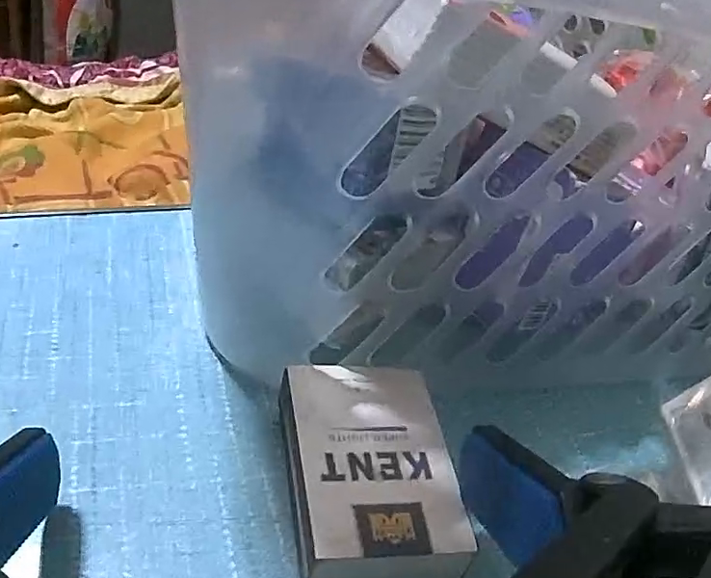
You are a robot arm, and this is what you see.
Q1. From where this photo was taken, how far away is pixel (396, 474)? Tell me briefly.
A1. About 157 mm from the camera.

Q2. Distance of pixel (158, 11) from the lens? Tell me briefly.
A2. Roughly 2330 mm from the viewpoint.

Q3. How far is pixel (608, 464) from me, looking through this camera? Tell me briefly.
A3. About 194 mm from the camera.

Q4. How far back from the lens is pixel (481, 283)? Tell me briefly.
A4. Roughly 184 mm from the viewpoint.

Q5. Based on this photo, what's the distance between pixel (158, 11) and pixel (444, 275)? Tell me briefly.
A5. Just about 2464 mm.

Q6. Please tell me the depth of pixel (110, 217) as seen from the camera. Tell me briefly.
A6. Maybe 255 mm.

